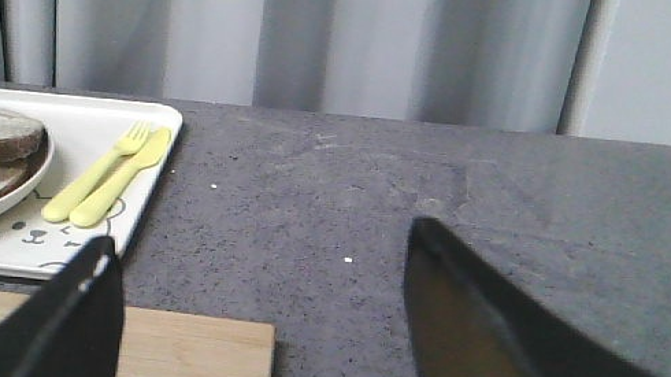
Prompt: Side offset from my fingertips to the white rectangular tray at (x=18, y=244), in centimeters?
Response: Left: 17.5 centimeters.

Prompt: Please estimate how far the white rectangular tray at (x=18, y=244) lies ahead of the gripper tips along its pointing axis. [centimeters]
Response: Roughly 31.6 centimeters.

